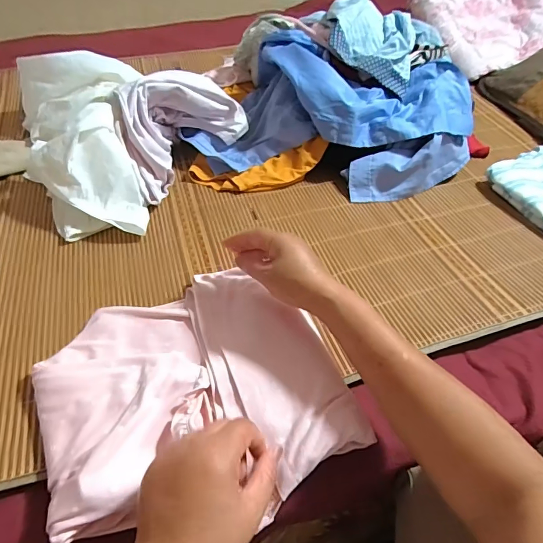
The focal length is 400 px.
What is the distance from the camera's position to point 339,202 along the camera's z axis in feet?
2.223

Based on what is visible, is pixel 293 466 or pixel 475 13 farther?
pixel 475 13

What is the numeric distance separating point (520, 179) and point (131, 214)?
62.4 centimetres

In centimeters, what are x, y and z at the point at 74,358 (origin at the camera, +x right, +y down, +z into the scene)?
(-21.8, 9.7, 44.5)

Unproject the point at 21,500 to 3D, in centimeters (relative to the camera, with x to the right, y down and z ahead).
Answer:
(-23.2, 21.2, 37.3)

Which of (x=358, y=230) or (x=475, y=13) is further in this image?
(x=475, y=13)

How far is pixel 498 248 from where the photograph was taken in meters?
0.594

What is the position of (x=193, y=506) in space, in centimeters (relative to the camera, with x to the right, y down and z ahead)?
(-5.3, 16.0, 27.5)

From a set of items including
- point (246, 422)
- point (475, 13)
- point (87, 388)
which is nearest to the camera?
point (246, 422)

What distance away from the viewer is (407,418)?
34.2 cm

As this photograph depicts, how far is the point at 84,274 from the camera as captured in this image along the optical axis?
0.558 metres

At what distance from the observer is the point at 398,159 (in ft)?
2.224

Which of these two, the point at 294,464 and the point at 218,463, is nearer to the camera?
the point at 218,463

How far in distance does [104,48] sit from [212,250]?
835mm

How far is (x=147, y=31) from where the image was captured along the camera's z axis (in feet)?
3.750

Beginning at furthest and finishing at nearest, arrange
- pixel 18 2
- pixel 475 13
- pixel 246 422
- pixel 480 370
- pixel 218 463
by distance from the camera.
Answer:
pixel 18 2
pixel 475 13
pixel 480 370
pixel 246 422
pixel 218 463

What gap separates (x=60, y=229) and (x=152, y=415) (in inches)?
13.73

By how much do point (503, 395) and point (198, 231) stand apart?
45.4 centimetres

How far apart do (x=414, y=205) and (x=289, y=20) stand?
45.7 cm

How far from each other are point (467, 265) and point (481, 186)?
0.216 m

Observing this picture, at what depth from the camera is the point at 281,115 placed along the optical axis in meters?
0.708

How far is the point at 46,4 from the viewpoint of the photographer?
1223 millimetres

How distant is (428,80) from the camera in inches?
28.67
